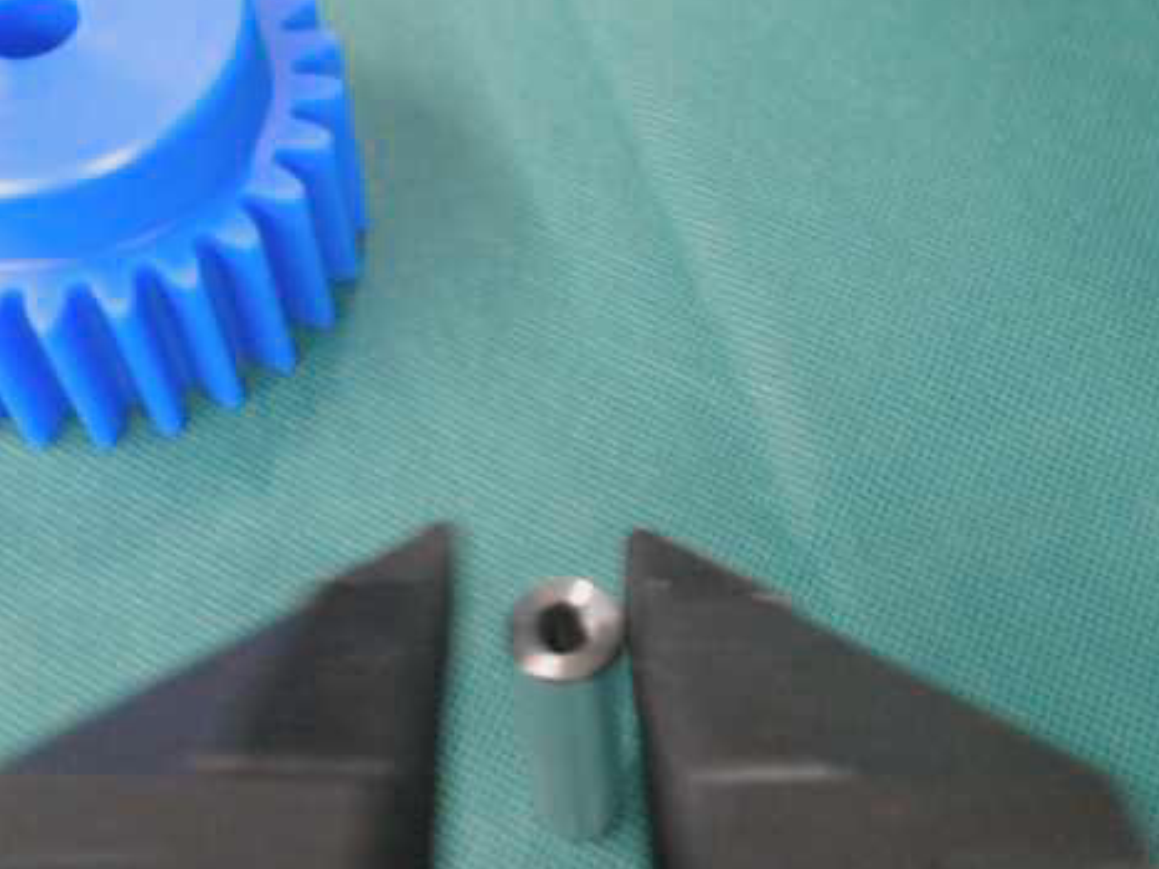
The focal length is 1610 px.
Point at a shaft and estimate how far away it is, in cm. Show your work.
Position in the image: (569, 706)
Edges: (514, 708), (611, 708)
Size in pixels = 611 - 514 = 97 px
Real size ≈ 1.0 cm
Distance = focal length * real size / size in pixels = 1610 * 1.0 / 97 = 16.6 cm
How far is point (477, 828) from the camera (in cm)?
20.0
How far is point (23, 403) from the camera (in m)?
0.219
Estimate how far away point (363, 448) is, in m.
0.229
